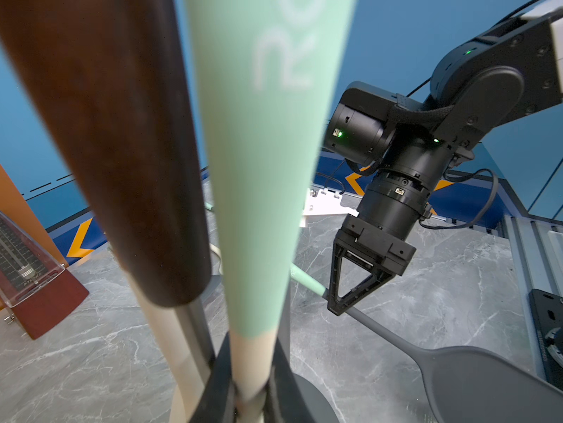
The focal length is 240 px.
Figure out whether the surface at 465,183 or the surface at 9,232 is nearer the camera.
the surface at 9,232
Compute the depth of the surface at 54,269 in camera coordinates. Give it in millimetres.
338 mm
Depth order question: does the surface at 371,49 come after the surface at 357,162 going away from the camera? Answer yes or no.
yes
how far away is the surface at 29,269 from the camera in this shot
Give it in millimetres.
311 mm
